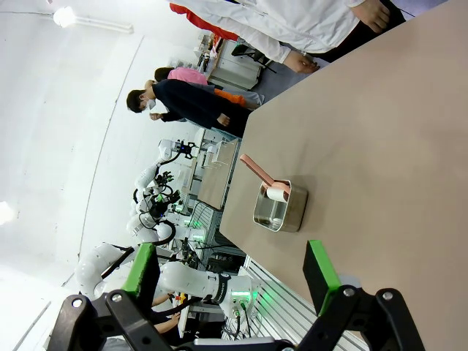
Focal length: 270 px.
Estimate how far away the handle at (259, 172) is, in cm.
68.1
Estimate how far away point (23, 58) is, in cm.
301.1
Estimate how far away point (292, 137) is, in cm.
77.9
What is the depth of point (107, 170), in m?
3.736
